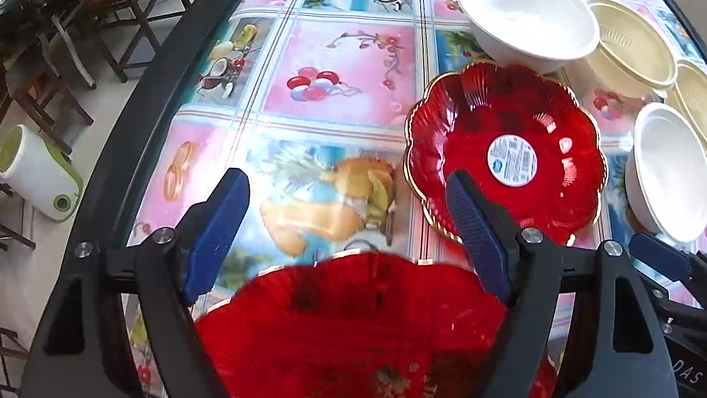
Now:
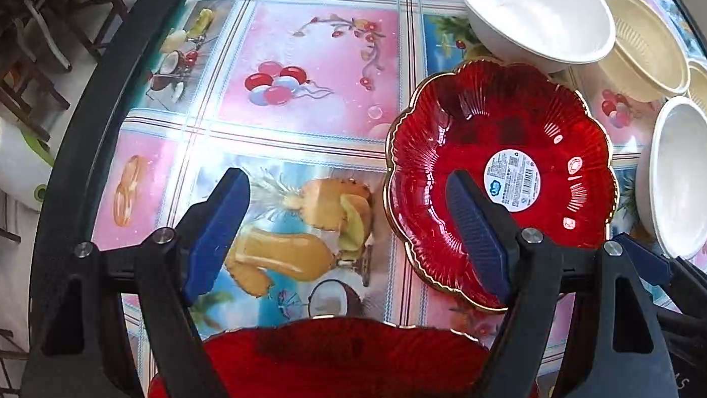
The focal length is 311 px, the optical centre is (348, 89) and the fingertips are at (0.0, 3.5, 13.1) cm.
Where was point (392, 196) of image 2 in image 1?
[410, 171]
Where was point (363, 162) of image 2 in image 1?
[386, 145]
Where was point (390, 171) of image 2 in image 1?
[407, 151]
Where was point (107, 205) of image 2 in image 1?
[158, 183]
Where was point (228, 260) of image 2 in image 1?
[269, 226]
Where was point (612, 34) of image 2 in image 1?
[597, 36]
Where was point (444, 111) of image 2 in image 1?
[451, 103]
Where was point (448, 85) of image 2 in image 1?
[455, 82]
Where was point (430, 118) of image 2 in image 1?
[440, 108]
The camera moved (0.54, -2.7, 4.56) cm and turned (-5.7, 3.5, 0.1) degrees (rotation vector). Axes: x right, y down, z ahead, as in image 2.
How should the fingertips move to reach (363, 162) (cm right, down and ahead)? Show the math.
In image 1: (386, 145)
Lens distortion: small
Without the rotation = (386, 145) rotated by (5.7, -3.5, -0.1) degrees = (367, 113)
Parallax in y = 113 - 162 = -49 px
Pixels from centre = 113 - 89 = 24 px
Depth = (focal length · move down - pixels from centre · move ahead) / parallax = (311 · (-2.7) - 24 · 4.56) / (-49) = (-839.7 - 109.44) / (-49) = -949.14 / (-49) = 19.4 cm
Right of the camera = (x - centre x) · depth / focal length = (363 - 348) · 19.4 / 311 = 0.9 cm
Down from the camera = (y - centre y) · depth / focal length = (162 - 89) · 19.4 / 311 = 4.6 cm
From the fingertips = (right, down, depth) - fingertips = (0.9, 4.6, 19.4) - (0.0, 3.5, 13.1) = (0.9, 1.1, 6.3) cm
Between the fingers? no
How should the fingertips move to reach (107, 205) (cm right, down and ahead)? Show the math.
In image 1: (158, 183)
Lens distortion: too large to triangulate
Estimated depth ≈ 16.3 cm
Right of the camera ≈ -17.4 cm
Down from the camera ≈ 8.3 cm
From the fingertips = (right, down, depth) - fingertips = (-17.4, 8.3, 16.3) - (0.0, 3.5, 13.1) = (-17.4, 4.8, 3.2) cm
Between the fingers? no
